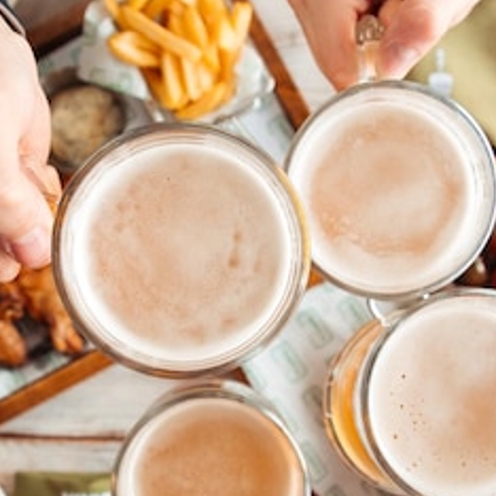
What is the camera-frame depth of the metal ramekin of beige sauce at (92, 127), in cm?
64.3
